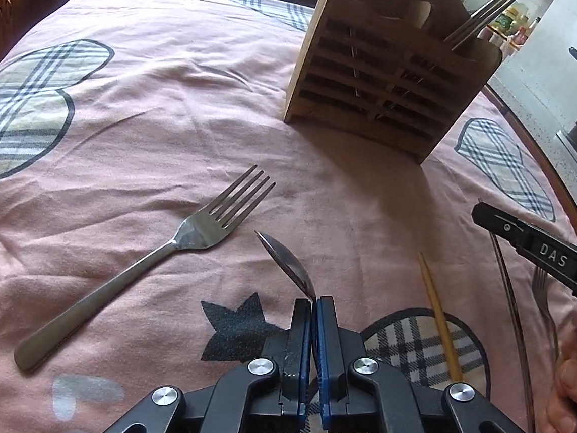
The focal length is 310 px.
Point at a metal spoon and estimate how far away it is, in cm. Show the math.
Location: (289, 263)
Edges: (261, 233), (314, 291)
Apparent size = sqrt((314 - 261)**2 + (291 - 233)**2) = 79 px
Physical size ~ 4.3 cm
Depth = focal length * physical size / apparent size = 310 * 4.3 / 79 = 16.9 cm
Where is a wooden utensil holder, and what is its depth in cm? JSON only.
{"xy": [373, 76], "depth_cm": 21.4}
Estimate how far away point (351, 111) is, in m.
0.242
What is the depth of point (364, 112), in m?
0.243
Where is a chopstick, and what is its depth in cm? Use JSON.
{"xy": [454, 370], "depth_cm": 16.3}
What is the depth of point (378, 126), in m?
0.254
